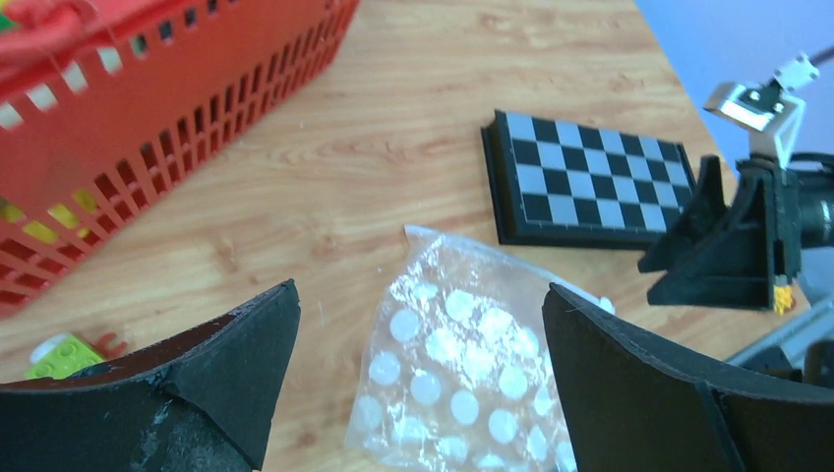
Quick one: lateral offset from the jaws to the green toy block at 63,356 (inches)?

left 9.1 inches

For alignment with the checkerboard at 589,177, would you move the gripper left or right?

right

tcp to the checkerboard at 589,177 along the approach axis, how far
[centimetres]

around 30.6 centimetres

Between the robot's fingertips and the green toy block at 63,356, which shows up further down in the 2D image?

the green toy block at 63,356

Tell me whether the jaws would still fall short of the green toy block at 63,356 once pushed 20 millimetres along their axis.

yep

